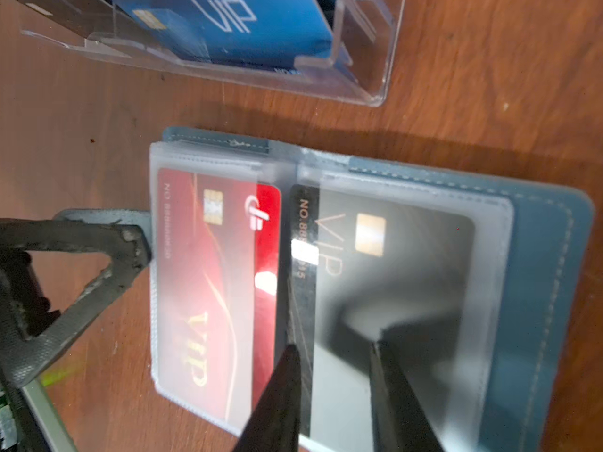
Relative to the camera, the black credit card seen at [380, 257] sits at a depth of 4 inches.
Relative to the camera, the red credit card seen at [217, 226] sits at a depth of 4 inches.
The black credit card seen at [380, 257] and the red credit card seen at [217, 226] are 2 inches apart.
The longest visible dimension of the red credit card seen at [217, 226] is 3 inches.
